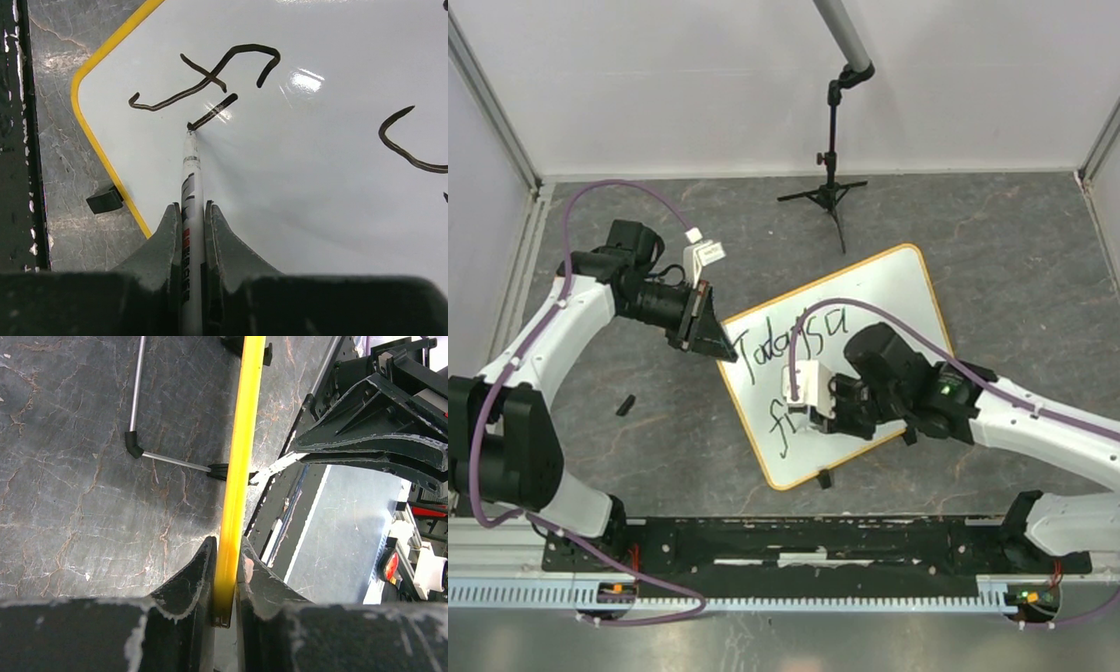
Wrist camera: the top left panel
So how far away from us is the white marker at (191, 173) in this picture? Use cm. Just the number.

15.3

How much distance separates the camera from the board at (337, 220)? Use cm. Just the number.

16.5

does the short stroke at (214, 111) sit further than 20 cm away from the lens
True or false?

false

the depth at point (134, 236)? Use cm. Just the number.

25.5

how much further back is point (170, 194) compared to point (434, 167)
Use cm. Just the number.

6.7

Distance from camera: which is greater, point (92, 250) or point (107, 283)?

point (92, 250)

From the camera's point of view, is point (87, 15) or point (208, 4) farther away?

point (87, 15)

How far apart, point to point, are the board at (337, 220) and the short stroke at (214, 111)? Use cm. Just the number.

8.1

